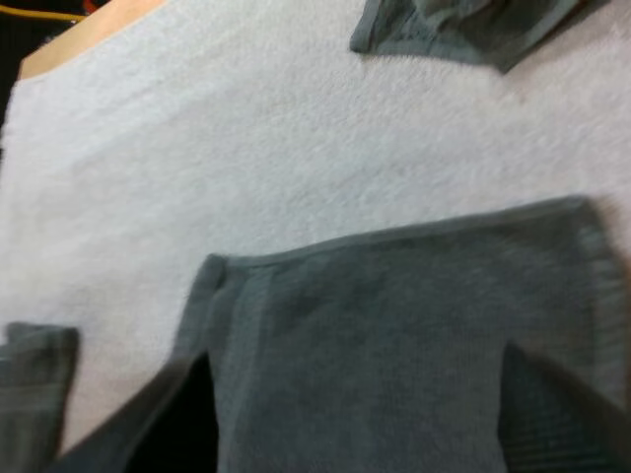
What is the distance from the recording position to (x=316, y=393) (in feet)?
1.167

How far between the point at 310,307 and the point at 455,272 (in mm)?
99

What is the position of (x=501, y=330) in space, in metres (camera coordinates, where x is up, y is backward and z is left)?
(-0.042, -0.296, -0.088)

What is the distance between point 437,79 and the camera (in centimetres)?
36.1

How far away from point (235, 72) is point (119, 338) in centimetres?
23.3

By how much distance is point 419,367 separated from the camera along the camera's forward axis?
0.318 m

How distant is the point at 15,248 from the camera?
2.067ft

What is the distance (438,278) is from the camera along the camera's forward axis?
32.4cm

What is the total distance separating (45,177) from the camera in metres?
0.625

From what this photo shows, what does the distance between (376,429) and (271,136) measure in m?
0.222

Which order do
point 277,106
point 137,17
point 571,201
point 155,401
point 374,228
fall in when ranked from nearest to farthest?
point 155,401 → point 571,201 → point 374,228 → point 277,106 → point 137,17

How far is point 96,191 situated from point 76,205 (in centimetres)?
3.1

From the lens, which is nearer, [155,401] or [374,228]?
[155,401]

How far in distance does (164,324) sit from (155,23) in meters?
0.293

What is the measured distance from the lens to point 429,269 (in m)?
0.329

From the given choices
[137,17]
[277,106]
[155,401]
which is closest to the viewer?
[155,401]

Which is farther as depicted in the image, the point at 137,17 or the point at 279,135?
the point at 137,17

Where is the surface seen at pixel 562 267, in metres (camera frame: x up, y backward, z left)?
(-0.010, -0.285, -0.113)

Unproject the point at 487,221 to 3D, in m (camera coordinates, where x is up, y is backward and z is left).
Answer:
(0.013, -0.316, -0.086)

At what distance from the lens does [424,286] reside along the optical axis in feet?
1.076

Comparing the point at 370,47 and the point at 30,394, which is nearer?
the point at 370,47

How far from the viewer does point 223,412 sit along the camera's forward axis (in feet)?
1.307

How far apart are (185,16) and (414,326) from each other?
370 millimetres
